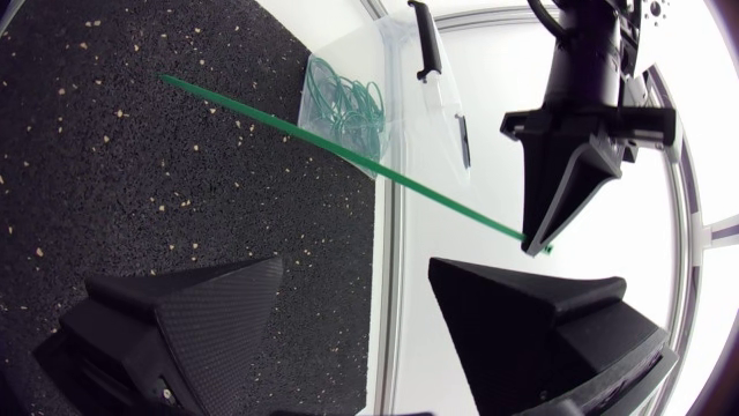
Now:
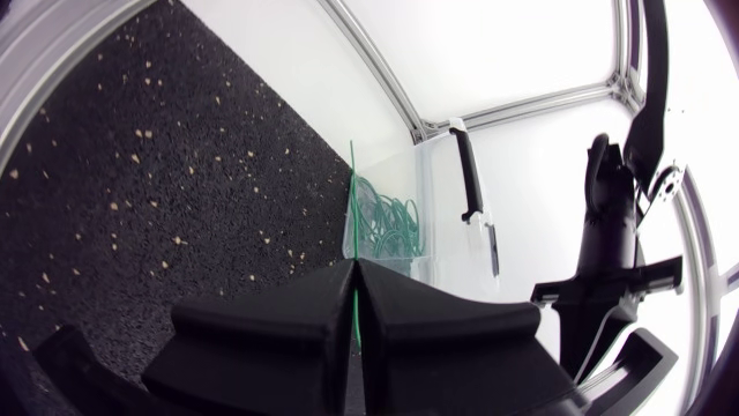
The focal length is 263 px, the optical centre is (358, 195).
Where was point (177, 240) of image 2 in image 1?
[119, 114]
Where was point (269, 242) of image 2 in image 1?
[215, 112]
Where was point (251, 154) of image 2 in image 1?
[198, 30]
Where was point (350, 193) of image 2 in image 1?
[306, 72]
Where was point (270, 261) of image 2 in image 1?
[216, 131]
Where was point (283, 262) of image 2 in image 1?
[230, 133]
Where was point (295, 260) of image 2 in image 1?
[243, 132]
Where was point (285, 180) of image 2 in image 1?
[234, 54]
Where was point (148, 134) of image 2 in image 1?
[97, 23]
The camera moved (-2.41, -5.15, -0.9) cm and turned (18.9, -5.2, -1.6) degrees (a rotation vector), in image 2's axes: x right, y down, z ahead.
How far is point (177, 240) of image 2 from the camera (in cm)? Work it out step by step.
Same point in image 1: (119, 114)
Lens distortion: too large to triangulate
Estimated depth ≈ 15.9 cm
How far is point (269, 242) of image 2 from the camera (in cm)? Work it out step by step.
Same point in image 1: (215, 112)
Lens distortion: too large to triangulate
Estimated depth ≈ 23.9 cm
